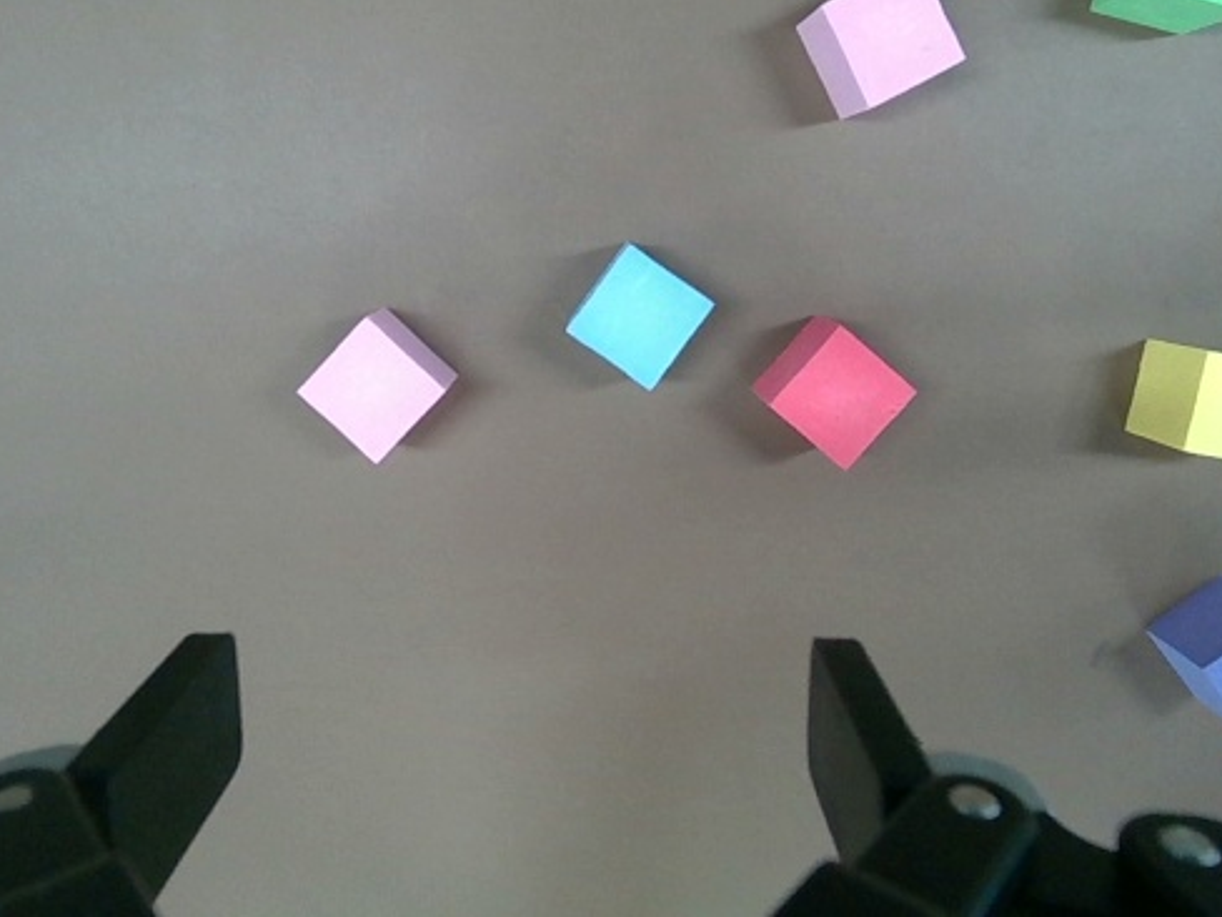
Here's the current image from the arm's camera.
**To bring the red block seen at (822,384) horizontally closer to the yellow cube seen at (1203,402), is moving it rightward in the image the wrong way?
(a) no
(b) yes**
(a) no

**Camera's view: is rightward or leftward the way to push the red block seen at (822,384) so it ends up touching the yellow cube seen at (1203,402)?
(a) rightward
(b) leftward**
(a) rightward

